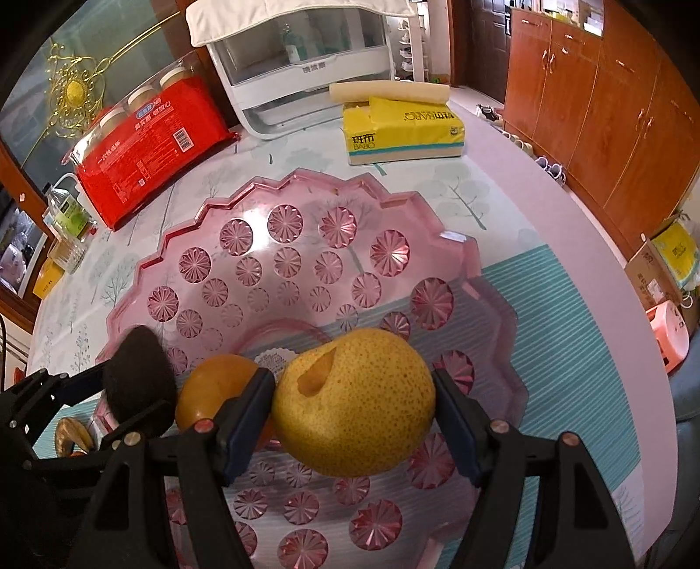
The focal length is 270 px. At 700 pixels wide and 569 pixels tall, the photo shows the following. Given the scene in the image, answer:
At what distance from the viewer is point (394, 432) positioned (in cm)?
8.0

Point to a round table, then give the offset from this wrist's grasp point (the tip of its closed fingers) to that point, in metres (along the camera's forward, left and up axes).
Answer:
[525, 184], offset (0.106, -0.197, 0.169)

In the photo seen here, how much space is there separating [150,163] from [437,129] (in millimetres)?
440

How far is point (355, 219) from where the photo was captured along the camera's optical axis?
175 mm

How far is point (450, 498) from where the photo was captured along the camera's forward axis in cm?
8.5

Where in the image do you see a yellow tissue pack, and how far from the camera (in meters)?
[403, 131], 0.239 meters

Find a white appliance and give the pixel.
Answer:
[302,66]

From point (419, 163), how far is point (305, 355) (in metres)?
0.260

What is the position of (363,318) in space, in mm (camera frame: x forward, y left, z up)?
(183, -8, -12)

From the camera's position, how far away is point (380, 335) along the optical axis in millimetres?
99

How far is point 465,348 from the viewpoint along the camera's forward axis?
0.401ft

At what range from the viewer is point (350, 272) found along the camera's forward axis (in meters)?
0.185

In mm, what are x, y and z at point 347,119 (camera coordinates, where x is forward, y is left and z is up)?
(252, 4, 205)

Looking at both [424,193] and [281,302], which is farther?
[424,193]

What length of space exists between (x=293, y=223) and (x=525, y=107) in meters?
2.010

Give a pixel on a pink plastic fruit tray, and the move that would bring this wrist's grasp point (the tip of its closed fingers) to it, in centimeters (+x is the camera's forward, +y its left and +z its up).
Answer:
[245, 197], offset (5.8, 8.4, 11.8)

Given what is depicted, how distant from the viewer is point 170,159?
0.328m

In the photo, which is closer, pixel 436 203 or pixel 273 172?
pixel 436 203

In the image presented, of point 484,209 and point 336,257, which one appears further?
point 484,209

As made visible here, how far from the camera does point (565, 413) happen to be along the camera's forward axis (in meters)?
0.133

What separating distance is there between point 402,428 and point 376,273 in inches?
4.35
